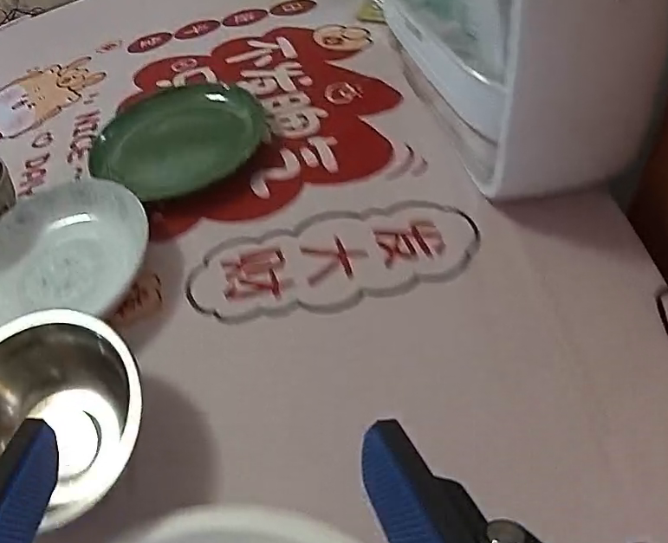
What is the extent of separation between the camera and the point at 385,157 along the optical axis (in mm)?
459

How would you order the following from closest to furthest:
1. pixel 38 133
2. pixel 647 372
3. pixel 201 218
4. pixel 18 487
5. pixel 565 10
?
pixel 18 487 < pixel 565 10 < pixel 647 372 < pixel 201 218 < pixel 38 133

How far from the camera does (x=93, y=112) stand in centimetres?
55.8

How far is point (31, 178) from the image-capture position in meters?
0.494

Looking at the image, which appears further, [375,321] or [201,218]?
[201,218]

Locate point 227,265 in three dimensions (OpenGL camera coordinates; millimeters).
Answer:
(-81, 5, -398)

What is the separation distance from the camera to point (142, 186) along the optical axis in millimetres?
450

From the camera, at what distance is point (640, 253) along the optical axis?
378mm

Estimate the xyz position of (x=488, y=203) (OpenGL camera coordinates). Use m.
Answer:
(0.127, 0.054, -0.418)

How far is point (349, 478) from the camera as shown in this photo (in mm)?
294

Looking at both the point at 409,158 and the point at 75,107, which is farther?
the point at 75,107

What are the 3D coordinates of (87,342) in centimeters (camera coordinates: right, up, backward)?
(-15.9, -4.6, -31.5)

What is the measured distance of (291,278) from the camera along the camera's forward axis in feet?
1.268

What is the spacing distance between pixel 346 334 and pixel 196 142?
25.2 cm

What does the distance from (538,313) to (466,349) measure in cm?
6.1

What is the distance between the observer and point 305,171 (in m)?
0.455

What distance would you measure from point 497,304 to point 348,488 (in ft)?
0.530

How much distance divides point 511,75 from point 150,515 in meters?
0.348

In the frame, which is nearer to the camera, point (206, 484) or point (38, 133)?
point (206, 484)

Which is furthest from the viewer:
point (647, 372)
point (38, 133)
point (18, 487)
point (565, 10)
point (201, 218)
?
point (38, 133)

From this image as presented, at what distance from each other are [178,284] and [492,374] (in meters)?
0.236

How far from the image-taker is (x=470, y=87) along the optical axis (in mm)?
342

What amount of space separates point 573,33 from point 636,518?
0.943ft
